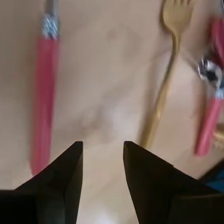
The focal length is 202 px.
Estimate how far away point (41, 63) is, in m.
0.112
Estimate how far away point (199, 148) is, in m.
0.238
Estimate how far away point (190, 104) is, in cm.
19.7
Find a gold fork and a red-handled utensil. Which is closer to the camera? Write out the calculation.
Gold fork: at (168, 75), depth ≈ 16.2 cm
Red-handled utensil: at (45, 93), depth ≈ 12.0 cm
Comparison: 12.0 < 16.2
Answer: red-handled utensil
